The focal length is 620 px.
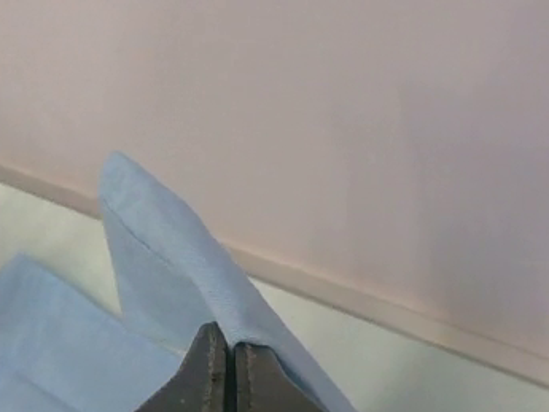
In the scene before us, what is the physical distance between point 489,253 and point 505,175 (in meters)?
0.07

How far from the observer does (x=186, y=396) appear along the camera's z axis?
0.309 feet

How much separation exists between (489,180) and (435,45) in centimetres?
9.0

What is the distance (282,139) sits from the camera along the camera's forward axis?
0.43 metres

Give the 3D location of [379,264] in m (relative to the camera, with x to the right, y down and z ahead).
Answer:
(0.082, 0.046, 0.485)

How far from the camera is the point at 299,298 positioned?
0.58 metres

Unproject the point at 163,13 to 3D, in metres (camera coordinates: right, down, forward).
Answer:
(-0.071, -0.122, 0.401)

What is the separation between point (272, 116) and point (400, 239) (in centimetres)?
12.6

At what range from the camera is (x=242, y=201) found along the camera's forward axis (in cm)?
51.9

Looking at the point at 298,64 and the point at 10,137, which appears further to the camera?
the point at 10,137

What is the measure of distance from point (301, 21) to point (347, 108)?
5.9cm

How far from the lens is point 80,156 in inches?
24.68

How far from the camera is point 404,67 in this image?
1.100 feet

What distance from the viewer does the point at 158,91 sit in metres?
0.47

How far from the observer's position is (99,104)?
0.53 metres

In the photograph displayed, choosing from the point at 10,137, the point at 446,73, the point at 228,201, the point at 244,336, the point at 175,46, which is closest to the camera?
the point at 244,336

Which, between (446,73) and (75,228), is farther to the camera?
(75,228)
